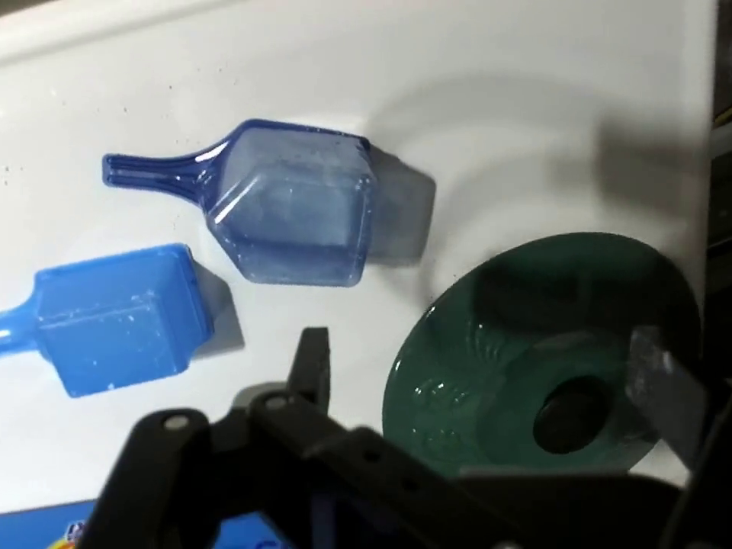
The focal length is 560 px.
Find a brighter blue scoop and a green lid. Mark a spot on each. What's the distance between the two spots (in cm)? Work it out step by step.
Brighter blue scoop: at (110, 317), depth ≈ 25.9 cm
Green lid: at (504, 393), depth ≈ 36.9 cm
Offset in the image plane ≈ 21.5 cm
Depth offset = 36.9 - 25.9 = 11.0 cm
Distance = √(offset in the image plane² + depth offset²) = √(21.5² + 11.0²) = 24.2 cm
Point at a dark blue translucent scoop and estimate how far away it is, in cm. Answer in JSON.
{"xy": [280, 181], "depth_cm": 22.9}
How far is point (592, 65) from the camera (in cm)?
30.9
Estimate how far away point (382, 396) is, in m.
0.374
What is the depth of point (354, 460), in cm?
9.0
